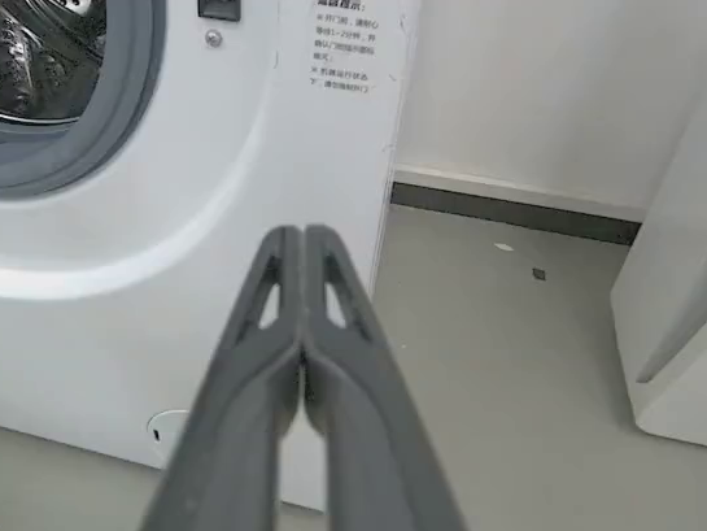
(1) Please verify whether the lens is less than 63 inches from the spot at pixel (524, 395). Yes or no?
Solution: Yes
(2) how far between the spot at pixel (213, 104) and the spot at pixel (197, 294)
Answer in inches. A rough figure will do. Spell it out.
Solution: Five inches
(3) How do the spot at pixel (590, 488) and the spot at pixel (265, 66) compare, which is closer to the camera?
Solution: The spot at pixel (265, 66)
(4) Tell me how much more distant the spot at pixel (431, 321) is than the spot at pixel (197, 294). Answer in inches. A rough figure will do. Spell it out.
Solution: Sixteen inches
(5) How far is the spot at pixel (213, 104) from me, looking through this camera in inches? A rough figure will do. Spell it out.
Solution: Fourteen inches
